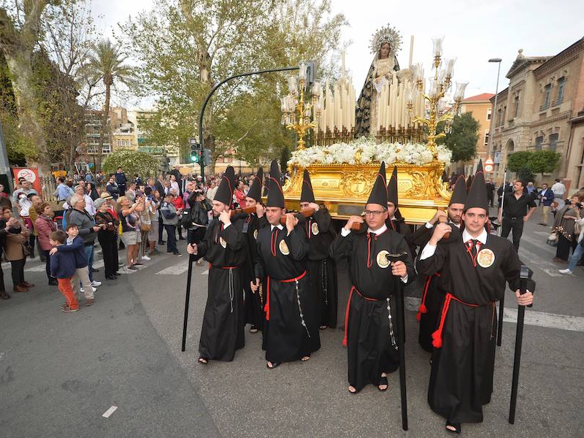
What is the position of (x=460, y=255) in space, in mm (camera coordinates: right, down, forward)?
(1560, 334, 2952)

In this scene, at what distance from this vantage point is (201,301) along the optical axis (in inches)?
232

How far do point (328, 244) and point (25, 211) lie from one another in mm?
8468

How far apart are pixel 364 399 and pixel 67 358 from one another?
12.4ft

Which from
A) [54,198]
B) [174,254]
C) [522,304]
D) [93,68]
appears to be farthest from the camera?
[93,68]

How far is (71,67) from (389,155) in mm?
15487

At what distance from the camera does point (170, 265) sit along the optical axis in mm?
8221

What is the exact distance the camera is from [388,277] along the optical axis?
324 cm

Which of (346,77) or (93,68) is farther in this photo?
(93,68)

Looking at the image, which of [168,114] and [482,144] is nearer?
[168,114]

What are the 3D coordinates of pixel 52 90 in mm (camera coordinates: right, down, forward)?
(-10965, -5890, 14455)

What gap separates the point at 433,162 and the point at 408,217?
96cm

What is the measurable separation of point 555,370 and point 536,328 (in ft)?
3.87

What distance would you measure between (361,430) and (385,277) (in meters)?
1.44

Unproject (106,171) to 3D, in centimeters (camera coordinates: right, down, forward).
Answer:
(-1472, -380, 2518)

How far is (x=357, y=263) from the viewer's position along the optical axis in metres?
3.37

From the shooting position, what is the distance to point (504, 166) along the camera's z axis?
32763 mm

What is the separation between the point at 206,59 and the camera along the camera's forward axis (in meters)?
18.4

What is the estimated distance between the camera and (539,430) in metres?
2.94

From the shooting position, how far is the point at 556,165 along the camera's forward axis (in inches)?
933

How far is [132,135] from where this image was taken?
6527 centimetres

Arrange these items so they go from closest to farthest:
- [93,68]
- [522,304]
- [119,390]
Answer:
[522,304] → [119,390] → [93,68]

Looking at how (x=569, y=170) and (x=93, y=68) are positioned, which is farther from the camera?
(x=569, y=170)
